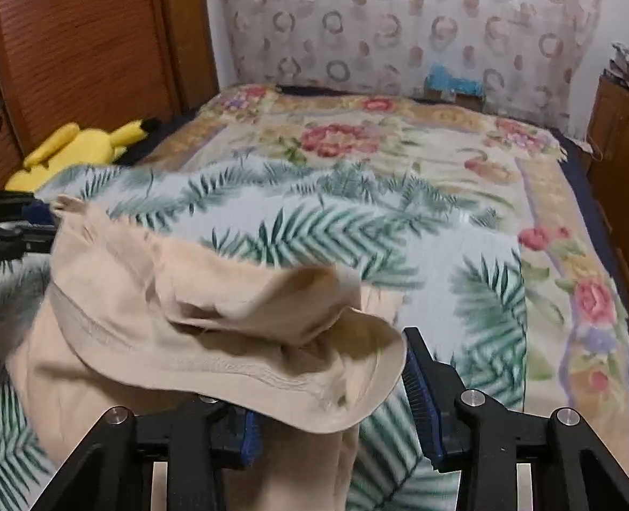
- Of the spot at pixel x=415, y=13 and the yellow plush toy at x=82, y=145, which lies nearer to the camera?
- Pretty sure it's the yellow plush toy at x=82, y=145.
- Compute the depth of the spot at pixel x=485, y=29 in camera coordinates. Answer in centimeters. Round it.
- Approximately 128 cm.
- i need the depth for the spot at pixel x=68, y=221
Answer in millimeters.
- Approximately 178 mm.
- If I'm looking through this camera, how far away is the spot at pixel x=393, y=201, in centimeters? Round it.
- Somewhere near 68 cm.
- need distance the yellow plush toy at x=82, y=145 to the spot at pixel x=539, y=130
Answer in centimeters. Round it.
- That's roughly 154 cm.
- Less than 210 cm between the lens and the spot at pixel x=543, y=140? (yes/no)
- Yes
